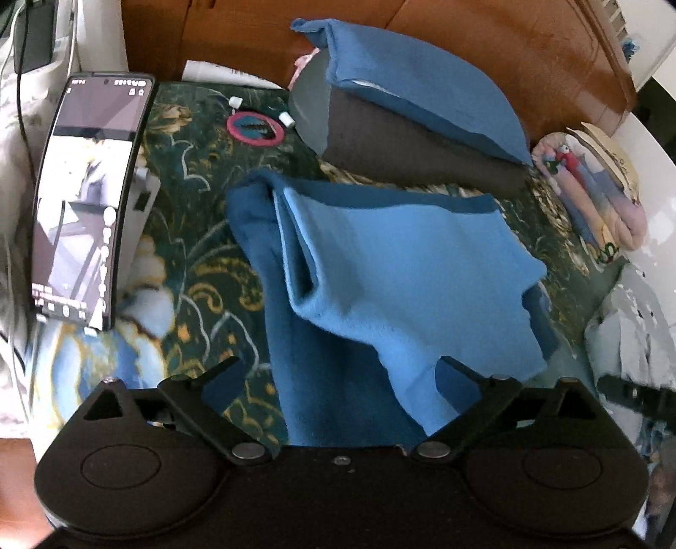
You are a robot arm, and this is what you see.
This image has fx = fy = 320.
<question>I'm checking: the folded patterned blanket near column 591, row 199 further than 40 cm from the camera?</question>
<answer>yes</answer>
<question>I'm checking: the blue fleece garment near column 380, row 270 further than 40 cm from the camera?</question>
<answer>no</answer>
<question>I'm checking: the phone near column 88, row 199 further than 6 cm from the camera?</question>
<answer>yes</answer>
<question>I'm checking: the blue pillow near column 422, row 89 further than 10 cm from the camera?</question>
<answer>yes</answer>
<question>I'm checking: the orange headboard near column 528, row 47 further than 20 cm from the camera?</question>
<answer>yes</answer>
<question>I'm checking: the dark grey cushion near column 405, row 152 further than 52 cm from the camera?</question>
<answer>no</answer>
<question>Find the distance between the blue fleece garment near column 380, row 270 and the flowered bedspread near column 198, row 237. A rough figure will do. Answer in a sentence.</question>
<answer>distance from the blue fleece garment near column 380, row 270 to the flowered bedspread near column 198, row 237 is roughly 15 cm</answer>
<question>If I'm looking through this camera, how far away is the surface at column 202, row 463? A rough figure will do. Answer in a sentence.</question>
<answer>The surface at column 202, row 463 lies at roughly 5 cm from the camera.</answer>
